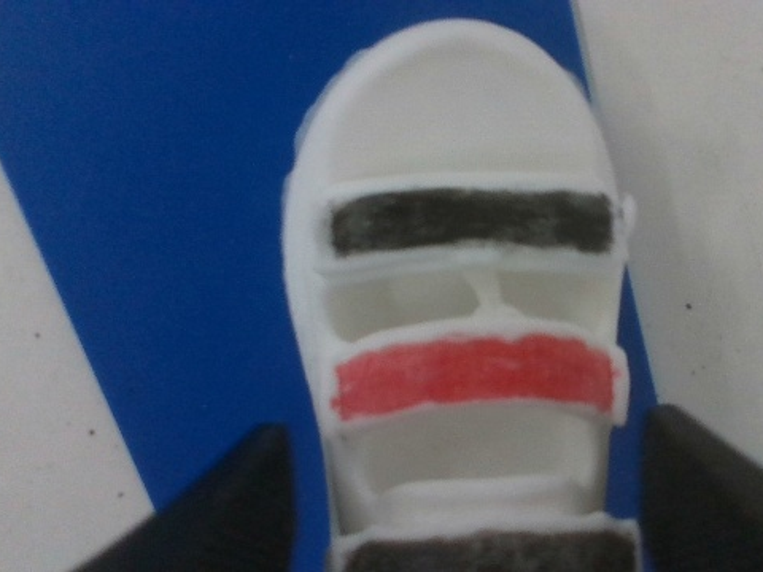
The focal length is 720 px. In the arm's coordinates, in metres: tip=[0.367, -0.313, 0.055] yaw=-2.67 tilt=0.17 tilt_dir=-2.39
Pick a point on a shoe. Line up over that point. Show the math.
Shoe: pixel (461, 318)
Spot straight below the gripper: (476, 473)
Error right in the image ~ -0.002 m
Error up in the image ~ 0.028 m
Image right, in the arm's axes = (cos(yaw), sin(yaw)) = (cos(-2.67), sin(-2.67)) = (-0.891, -0.454)
Image up, in the arm's axes = (-sin(yaw), cos(yaw)) = (0.454, -0.891)
Move = error right * image right + error up * image up = -0.002 * (-0.891, -0.454) + 0.028 * (0.454, -0.891) = (0.014, -0.024) m
New position = tip + move = (0.367, -0.313) + (0.014, -0.024) = (0.381, -0.337) m
Length of the move = sqrt(0.014**2 + (-0.024)**2) = 0.028 m
Lined up already (within 0.02 m)? 0.028 >= 0.02, so no
